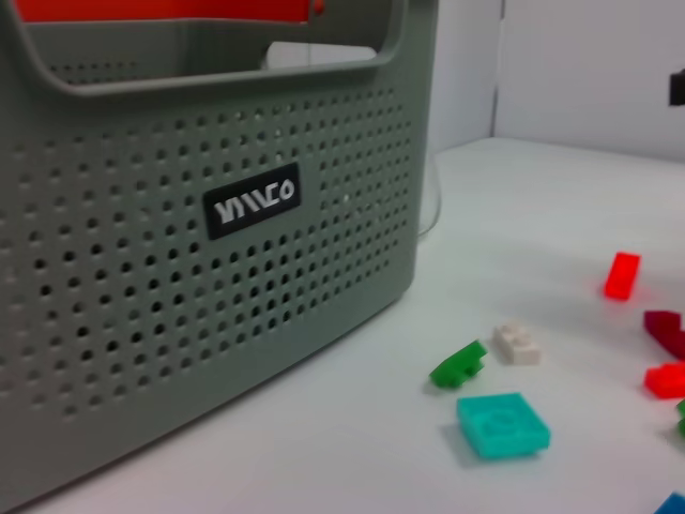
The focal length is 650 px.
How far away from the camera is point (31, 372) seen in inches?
9.32

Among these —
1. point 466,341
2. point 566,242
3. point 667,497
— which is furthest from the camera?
point 566,242

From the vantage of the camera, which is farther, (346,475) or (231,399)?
(231,399)

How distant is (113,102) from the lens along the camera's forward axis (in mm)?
229

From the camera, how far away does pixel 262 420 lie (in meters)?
0.31

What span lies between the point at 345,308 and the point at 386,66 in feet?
0.44

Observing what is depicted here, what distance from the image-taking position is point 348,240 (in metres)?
0.35

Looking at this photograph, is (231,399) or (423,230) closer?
(231,399)

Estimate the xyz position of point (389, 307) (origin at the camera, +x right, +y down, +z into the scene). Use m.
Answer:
(0.035, 0.031, 0.428)

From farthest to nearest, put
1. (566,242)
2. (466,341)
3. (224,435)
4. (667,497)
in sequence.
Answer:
(566,242) → (466,341) → (224,435) → (667,497)

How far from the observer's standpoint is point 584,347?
1.257ft

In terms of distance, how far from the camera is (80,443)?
0.26 metres

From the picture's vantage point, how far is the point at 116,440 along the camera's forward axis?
0.894ft

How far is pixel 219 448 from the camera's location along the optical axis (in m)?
0.29

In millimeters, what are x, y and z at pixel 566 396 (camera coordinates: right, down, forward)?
(118, 69, 335)

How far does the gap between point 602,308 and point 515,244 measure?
125mm

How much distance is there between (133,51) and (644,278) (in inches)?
16.34

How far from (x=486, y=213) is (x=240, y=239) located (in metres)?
0.39

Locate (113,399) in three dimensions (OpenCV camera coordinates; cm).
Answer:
(-8.9, 5.6, 26.5)

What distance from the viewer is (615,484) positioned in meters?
0.28

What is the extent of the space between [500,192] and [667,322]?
0.32 m

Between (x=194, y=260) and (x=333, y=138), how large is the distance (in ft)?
0.32

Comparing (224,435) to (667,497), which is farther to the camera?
(224,435)
